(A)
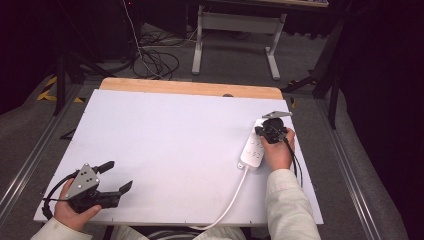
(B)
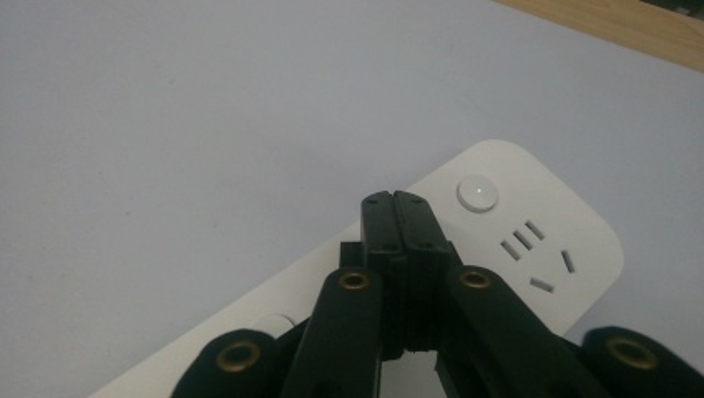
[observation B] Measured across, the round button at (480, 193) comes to 14 mm.
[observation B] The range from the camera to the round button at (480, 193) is 127 mm.
